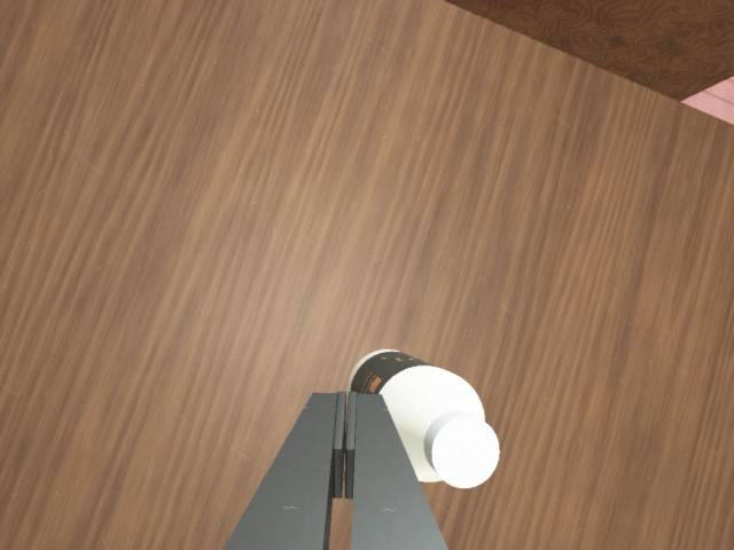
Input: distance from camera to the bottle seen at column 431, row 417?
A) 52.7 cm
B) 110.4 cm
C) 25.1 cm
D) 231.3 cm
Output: C
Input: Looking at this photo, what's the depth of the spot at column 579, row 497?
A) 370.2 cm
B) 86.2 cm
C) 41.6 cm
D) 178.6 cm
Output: C
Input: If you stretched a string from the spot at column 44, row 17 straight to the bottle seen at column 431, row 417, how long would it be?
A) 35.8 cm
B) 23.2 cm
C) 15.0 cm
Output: A
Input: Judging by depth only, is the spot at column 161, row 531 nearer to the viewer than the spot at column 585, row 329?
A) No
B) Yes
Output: B
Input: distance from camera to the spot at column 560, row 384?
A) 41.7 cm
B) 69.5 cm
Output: A
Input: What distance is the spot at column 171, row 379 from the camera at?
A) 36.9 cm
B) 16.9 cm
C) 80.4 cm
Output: A
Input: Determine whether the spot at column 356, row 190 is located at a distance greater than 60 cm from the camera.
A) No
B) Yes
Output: A
